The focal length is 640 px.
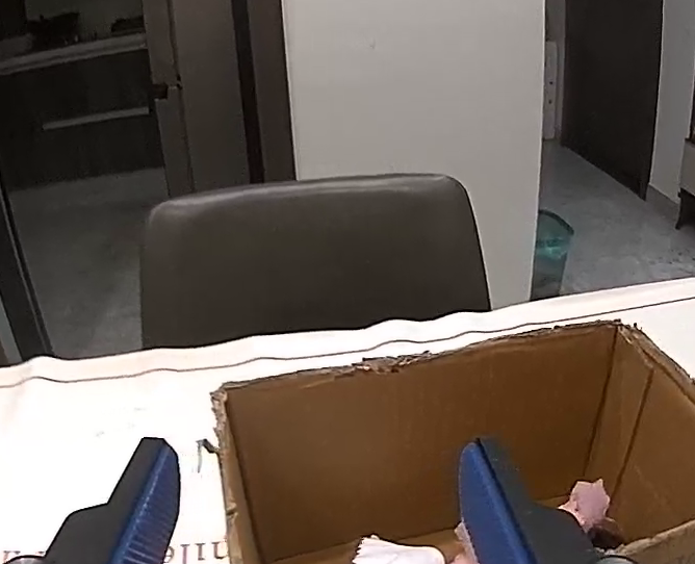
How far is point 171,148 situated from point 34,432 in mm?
1209

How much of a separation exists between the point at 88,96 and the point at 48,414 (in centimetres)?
289.6

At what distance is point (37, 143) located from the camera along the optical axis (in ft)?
9.968

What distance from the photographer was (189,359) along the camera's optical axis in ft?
1.927

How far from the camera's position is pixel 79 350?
1.869 m

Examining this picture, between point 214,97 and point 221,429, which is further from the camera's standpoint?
point 214,97

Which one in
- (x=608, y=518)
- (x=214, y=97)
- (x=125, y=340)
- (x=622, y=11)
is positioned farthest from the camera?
(x=622, y=11)

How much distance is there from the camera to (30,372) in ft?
1.880

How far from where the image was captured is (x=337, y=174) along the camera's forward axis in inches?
55.72

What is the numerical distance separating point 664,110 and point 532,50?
5.067 feet

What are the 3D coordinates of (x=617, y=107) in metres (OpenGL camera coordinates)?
(1.346, 0.863, -2.903)

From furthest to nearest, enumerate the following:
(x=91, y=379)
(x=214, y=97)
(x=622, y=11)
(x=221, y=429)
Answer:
1. (x=622, y=11)
2. (x=214, y=97)
3. (x=91, y=379)
4. (x=221, y=429)

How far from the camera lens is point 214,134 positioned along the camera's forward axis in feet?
4.970

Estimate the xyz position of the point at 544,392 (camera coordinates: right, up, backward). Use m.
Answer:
(0.113, -0.063, -0.351)

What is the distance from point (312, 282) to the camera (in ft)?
2.207

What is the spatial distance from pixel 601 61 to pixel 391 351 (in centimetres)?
297.0

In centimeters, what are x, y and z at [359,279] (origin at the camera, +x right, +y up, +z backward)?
(1.3, 0.3, -67.8)

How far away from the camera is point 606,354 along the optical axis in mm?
349

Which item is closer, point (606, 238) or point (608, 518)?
point (608, 518)

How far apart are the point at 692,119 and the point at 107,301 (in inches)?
94.28

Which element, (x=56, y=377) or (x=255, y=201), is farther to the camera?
(x=255, y=201)

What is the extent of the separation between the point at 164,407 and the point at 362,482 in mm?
244

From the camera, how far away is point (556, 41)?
3.329 metres
